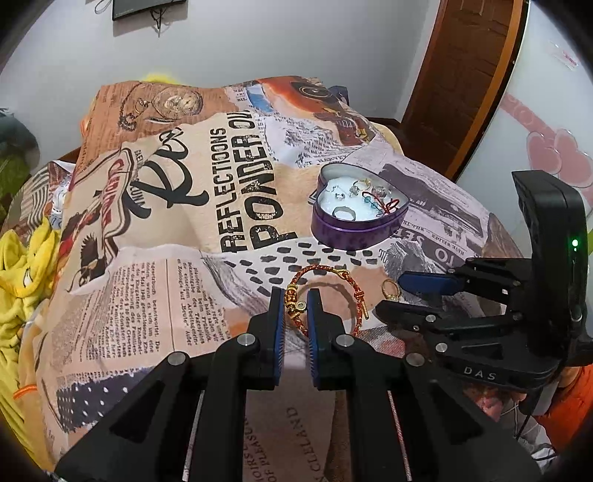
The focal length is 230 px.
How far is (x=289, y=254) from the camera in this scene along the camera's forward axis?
0.20 meters

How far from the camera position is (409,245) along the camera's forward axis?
21.0 centimetres

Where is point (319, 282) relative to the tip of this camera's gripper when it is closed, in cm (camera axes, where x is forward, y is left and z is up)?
(4.9, -1.8, 0.0)

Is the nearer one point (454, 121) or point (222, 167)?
point (222, 167)

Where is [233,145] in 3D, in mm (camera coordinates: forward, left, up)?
(280, 86, 126)

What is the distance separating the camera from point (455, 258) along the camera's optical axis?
0.20 meters

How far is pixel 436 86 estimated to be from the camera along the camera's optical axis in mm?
1343

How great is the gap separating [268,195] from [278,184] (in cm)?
2.4

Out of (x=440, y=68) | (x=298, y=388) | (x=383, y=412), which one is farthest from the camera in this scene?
(x=440, y=68)

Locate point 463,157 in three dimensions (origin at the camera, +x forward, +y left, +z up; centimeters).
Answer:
(92.3, -89.5, 43.8)

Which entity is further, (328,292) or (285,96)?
(285,96)

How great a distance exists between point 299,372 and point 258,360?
0.05 meters

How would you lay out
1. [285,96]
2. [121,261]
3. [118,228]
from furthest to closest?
[285,96]
[118,228]
[121,261]

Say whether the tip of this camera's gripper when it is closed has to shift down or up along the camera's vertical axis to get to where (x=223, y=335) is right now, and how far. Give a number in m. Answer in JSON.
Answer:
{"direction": "down", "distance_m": 0.022}

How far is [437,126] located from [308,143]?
1.89 m

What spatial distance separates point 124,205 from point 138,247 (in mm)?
69

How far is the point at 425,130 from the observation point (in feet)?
5.44

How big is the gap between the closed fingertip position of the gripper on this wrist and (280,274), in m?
0.05

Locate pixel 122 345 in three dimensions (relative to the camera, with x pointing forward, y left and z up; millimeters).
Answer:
(93, 102, -62)

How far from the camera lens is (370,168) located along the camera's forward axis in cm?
29.5

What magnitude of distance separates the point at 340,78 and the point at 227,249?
5.673 feet

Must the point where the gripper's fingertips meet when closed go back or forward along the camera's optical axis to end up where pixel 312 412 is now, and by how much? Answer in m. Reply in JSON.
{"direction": "back", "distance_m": 0.034}

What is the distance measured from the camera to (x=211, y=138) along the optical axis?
28.0cm

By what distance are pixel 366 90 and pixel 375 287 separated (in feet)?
6.36

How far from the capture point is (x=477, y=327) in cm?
9.5

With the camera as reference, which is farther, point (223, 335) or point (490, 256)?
point (490, 256)

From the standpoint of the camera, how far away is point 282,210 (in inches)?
9.25
